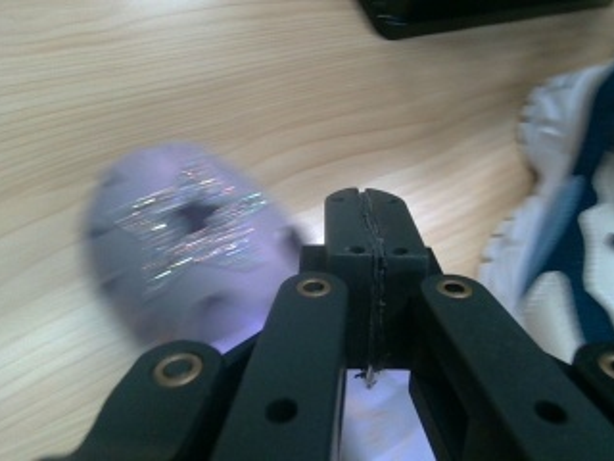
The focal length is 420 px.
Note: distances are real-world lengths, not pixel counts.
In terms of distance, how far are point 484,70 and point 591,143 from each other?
11.3 cm

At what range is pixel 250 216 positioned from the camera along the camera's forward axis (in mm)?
194

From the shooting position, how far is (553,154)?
0.757 feet

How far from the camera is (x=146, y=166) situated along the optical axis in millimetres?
191

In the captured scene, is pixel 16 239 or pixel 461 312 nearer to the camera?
pixel 461 312

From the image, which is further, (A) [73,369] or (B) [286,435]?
(A) [73,369]

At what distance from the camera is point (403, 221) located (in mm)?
99

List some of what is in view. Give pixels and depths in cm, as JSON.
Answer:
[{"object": "blurred sandal", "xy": [187, 225], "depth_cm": 18.5}]

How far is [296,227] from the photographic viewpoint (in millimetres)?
201

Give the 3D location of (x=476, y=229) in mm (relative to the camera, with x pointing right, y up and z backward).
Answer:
(95, 0, -226)

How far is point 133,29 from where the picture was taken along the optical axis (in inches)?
8.68

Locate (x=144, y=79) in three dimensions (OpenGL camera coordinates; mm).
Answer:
(-80, 75, -211)

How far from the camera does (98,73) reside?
206 millimetres

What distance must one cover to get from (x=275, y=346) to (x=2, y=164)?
175 millimetres

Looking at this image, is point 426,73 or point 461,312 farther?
point 426,73

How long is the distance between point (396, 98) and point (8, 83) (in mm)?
195

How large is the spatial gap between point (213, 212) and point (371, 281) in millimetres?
120

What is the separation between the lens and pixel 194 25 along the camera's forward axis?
0.231m
